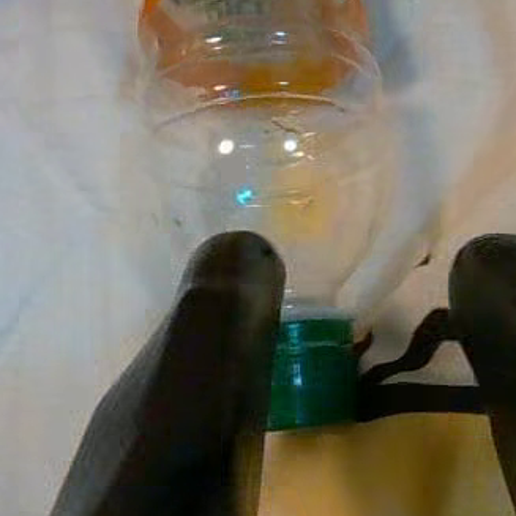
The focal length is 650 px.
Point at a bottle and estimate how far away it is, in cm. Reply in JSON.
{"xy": [264, 81], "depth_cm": 13.3}
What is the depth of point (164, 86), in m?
0.14
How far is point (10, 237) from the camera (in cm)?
17.2
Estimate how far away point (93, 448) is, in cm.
6.7
